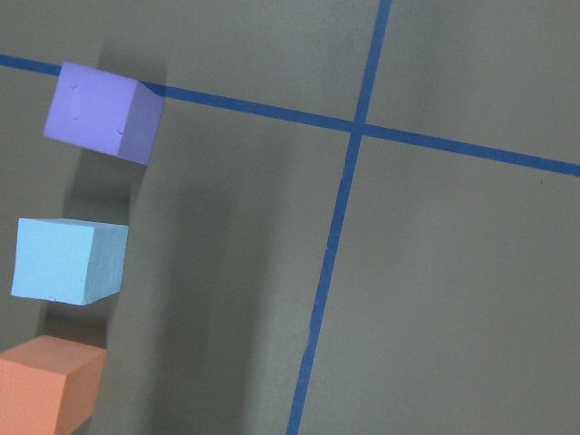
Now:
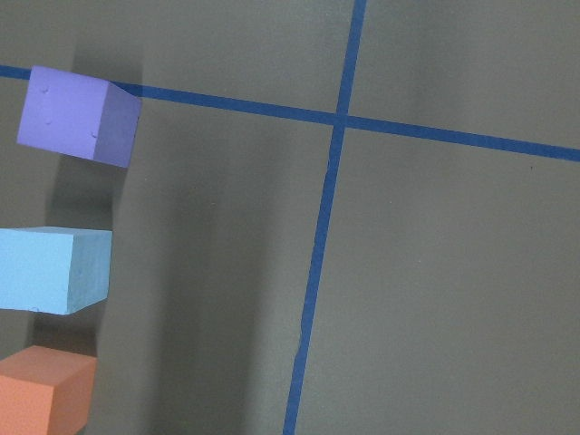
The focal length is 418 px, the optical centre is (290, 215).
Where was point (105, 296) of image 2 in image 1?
[118, 289]
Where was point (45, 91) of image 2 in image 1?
[74, 87]
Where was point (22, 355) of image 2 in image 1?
[34, 344]
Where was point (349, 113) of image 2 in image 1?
[366, 122]
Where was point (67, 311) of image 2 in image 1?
[83, 301]
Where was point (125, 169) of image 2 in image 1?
[145, 166]
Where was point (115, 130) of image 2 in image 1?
[139, 127]
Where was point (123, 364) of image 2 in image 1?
[133, 357]
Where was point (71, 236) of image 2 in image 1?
[91, 228]
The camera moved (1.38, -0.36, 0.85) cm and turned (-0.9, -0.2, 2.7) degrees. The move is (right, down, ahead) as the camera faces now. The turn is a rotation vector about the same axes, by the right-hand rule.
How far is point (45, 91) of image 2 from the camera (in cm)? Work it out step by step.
Match in image 1: (74, 87)
Lens distortion: small
Corrected for the turn = (74, 87) rotated by (0.9, 0.2, -2.7) degrees = (69, 90)
Parallax in x = 69 - 45 = 24 px
Pixels from centre = 69 - 290 = -221 px
Depth = (focal length × move right - pixels from centre × move ahead) / parallax = (418 × 1.38 - (-221) × 0.85) / 24 = (576.84 - (-187.85)) / 24 = 764.69 / 24 = 31.9 cm
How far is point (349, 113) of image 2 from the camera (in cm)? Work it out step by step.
Match in image 1: (366, 122)
Lens distortion: small
Corrected for the turn = (366, 122) rotated by (0.9, 0.2, -2.7) degrees = (363, 111)
Parallax in x = 363 - 349 = 14 px
Pixels from centre = 363 - 290 = 73 px
Depth = (focal length × move right - pixels from centre × move ahead) / parallax = (418 × 1.38 - 73 × 0.85) / 14 = (576.84 - 62.05) / 14 = 514.79 / 14 = 36.8 cm
